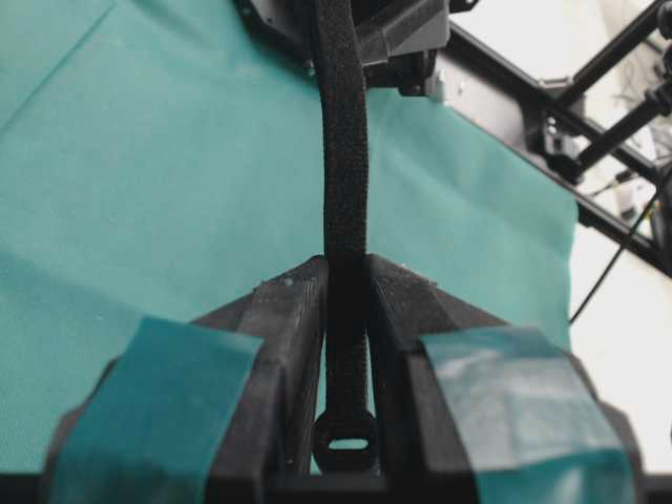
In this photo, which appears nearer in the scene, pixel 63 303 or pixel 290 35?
pixel 63 303

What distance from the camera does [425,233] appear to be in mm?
607

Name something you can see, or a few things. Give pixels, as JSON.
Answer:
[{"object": "Velcro", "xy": [345, 158]}]

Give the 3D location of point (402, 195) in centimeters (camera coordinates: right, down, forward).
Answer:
(7.2, -4.8, 62.3)

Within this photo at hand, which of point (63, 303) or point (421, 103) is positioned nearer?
point (63, 303)

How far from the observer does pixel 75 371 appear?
371 millimetres

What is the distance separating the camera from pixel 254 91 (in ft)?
1.963

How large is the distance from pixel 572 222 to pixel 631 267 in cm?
10.5

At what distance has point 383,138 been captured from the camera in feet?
2.168

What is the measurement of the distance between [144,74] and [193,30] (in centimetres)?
8.5

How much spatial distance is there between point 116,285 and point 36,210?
0.068m

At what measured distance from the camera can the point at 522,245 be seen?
0.686 m

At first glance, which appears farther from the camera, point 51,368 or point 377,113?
point 377,113

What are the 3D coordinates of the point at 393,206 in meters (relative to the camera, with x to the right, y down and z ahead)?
(0.062, -0.037, 0.605)

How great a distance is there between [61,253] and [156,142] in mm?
131

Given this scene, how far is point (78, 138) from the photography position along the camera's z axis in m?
0.465

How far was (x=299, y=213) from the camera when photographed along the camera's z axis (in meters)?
0.538

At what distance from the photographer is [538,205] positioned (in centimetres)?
74.7
